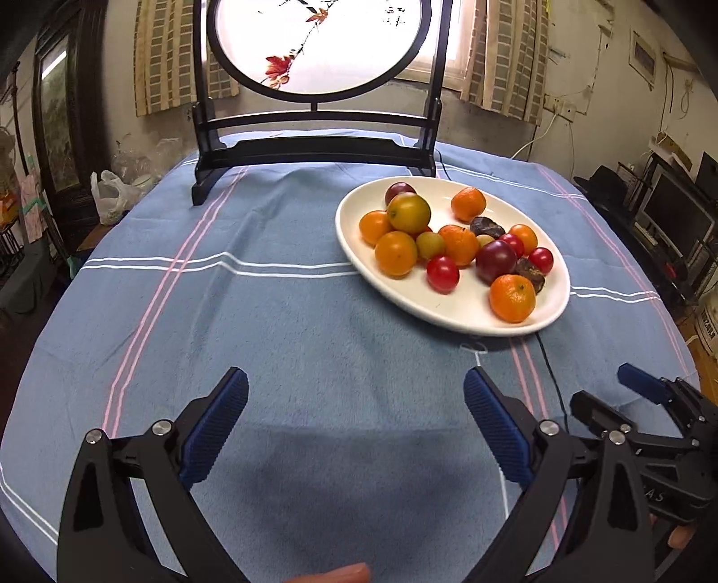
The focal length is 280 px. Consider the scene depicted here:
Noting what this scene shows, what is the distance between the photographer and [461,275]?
0.254 m

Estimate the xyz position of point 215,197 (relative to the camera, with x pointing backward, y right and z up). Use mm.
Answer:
(-345, -203, 141)

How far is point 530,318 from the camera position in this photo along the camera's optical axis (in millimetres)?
210

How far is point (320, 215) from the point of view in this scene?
32.0 cm

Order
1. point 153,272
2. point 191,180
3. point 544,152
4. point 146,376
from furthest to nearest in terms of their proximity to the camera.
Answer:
point 544,152
point 191,180
point 153,272
point 146,376

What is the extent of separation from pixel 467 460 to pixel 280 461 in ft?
0.392

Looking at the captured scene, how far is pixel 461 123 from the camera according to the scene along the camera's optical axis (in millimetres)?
904

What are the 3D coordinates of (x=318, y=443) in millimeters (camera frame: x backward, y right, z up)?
(-152, -23, -92)

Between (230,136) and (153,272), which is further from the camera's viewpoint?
(230,136)

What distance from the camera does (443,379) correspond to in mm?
186

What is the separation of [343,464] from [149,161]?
144.7 cm

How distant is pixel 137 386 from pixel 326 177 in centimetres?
36.4

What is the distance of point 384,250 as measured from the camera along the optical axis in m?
0.228

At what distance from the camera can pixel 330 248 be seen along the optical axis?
0.909 ft

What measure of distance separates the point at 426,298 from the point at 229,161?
0.364 metres

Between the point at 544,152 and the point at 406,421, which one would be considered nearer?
the point at 406,421

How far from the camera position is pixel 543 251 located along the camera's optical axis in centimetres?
24.5
